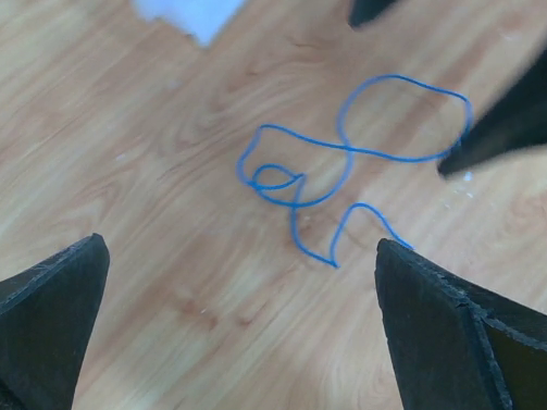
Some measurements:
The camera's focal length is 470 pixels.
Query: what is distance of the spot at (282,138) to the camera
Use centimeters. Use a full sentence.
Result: Looking through the camera, the spot at (282,138) is about 33.3 centimetres away.
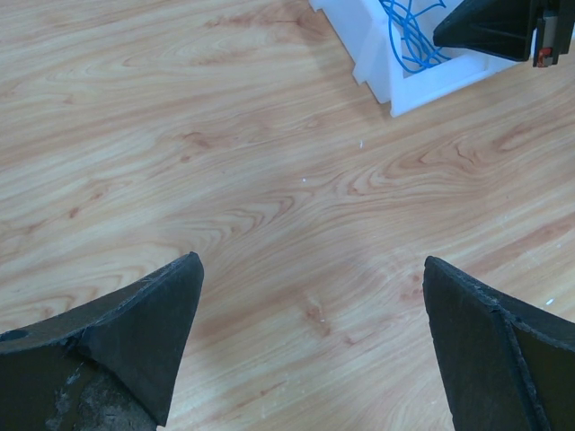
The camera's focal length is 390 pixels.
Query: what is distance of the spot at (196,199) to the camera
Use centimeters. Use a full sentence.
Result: Looking through the camera, the spot at (196,199) is about 32.8 centimetres away.
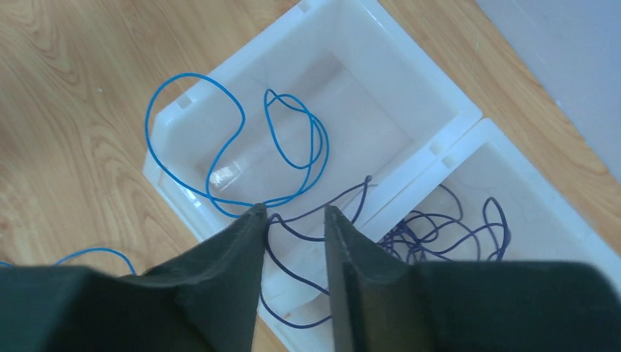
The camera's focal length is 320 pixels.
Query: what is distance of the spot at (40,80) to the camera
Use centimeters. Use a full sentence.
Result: Looking through the camera, the spot at (40,80) is about 25.6 centimetres away.
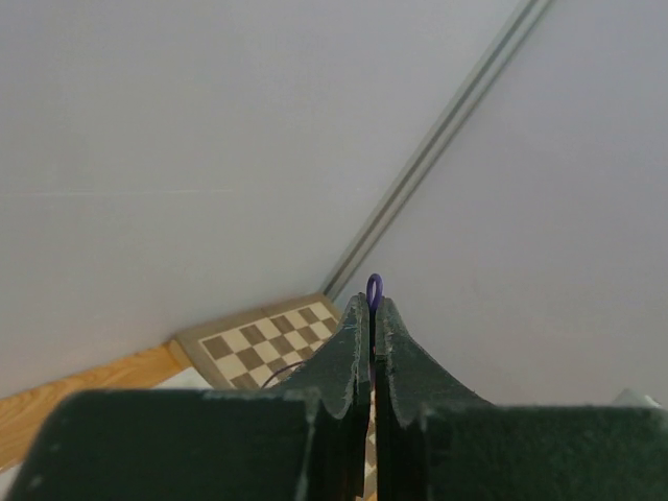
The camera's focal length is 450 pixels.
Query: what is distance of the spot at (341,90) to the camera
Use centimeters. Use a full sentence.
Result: Looking through the camera, the spot at (341,90) is about 46.0 centimetres away.
